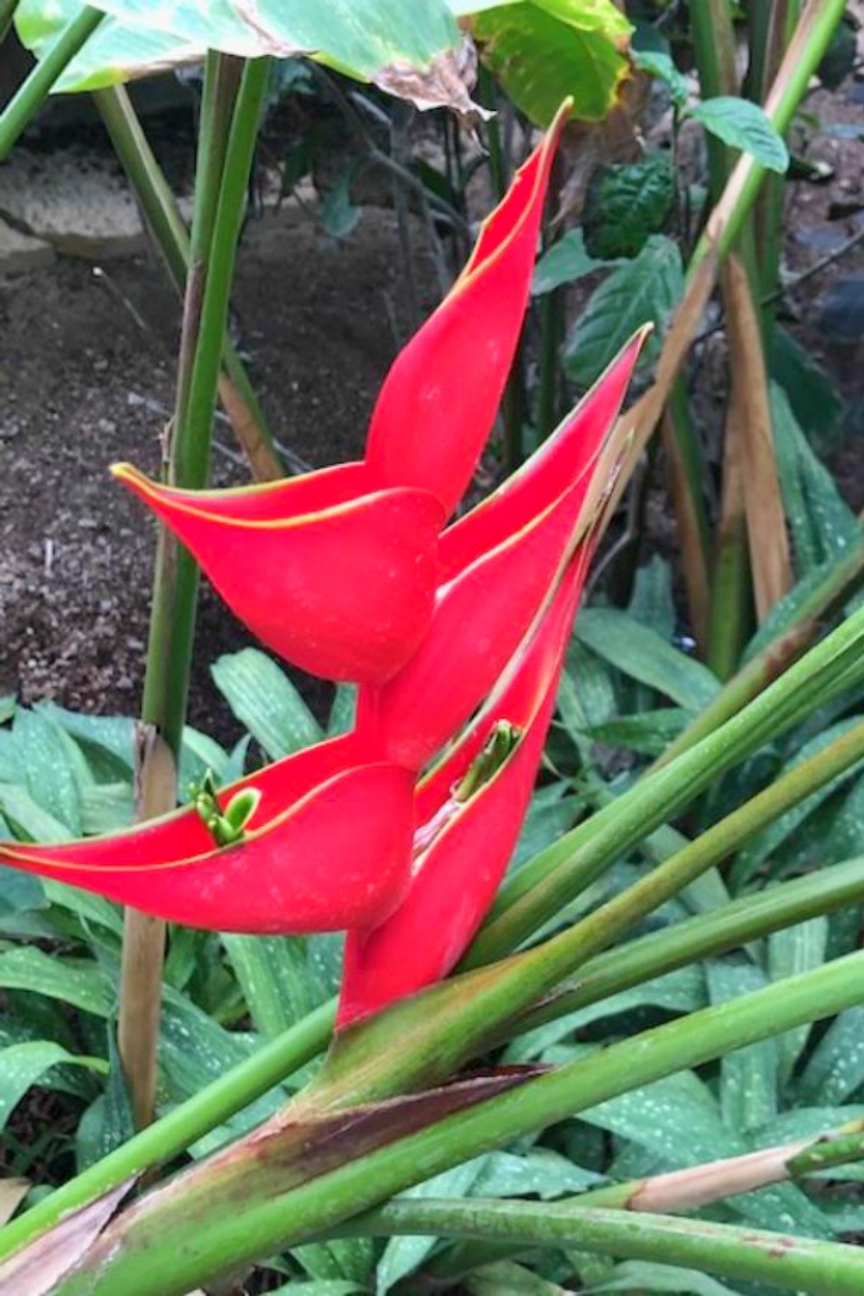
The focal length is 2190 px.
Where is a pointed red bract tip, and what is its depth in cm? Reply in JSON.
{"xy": [462, 835], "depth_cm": 82.2}
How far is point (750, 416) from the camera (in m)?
1.572
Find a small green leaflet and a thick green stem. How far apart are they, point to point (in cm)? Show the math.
Small green leaflet: at (743, 128), depth ~ 126.9 cm
Thick green stem: at (183, 471), depth ~ 94.0 cm
Gap in the image plane ~ 36.5 cm
Depth gap = 126.9 - 94.0 = 32.9 cm
Straight-line distance = sqrt(gap in the image plane**2 + depth gap**2) = sqrt(36.5**2 + 32.9**2) = 49.1 cm
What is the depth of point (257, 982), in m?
1.280
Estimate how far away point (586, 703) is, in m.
1.617
